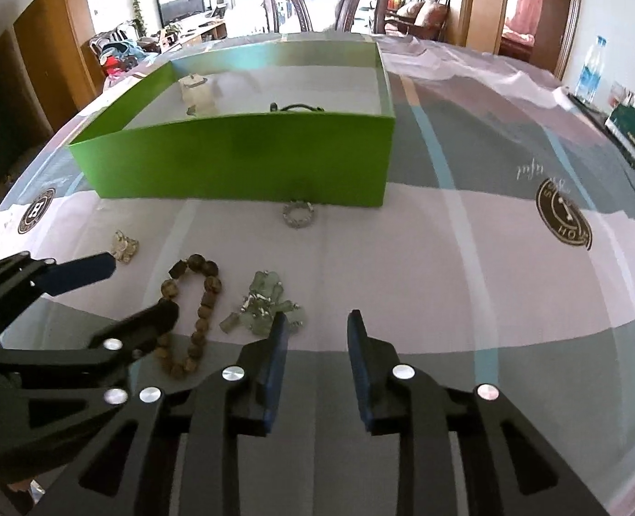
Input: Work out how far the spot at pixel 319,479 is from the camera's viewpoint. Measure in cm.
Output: 10.5 centimetres
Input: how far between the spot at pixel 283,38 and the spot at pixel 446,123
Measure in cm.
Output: 51.2 centimetres
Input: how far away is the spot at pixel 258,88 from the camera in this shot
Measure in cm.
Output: 30.9 centimetres
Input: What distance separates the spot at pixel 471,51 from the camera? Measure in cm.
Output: 50.3 centimetres
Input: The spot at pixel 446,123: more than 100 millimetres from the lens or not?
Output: yes
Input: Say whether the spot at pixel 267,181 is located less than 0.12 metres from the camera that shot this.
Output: no
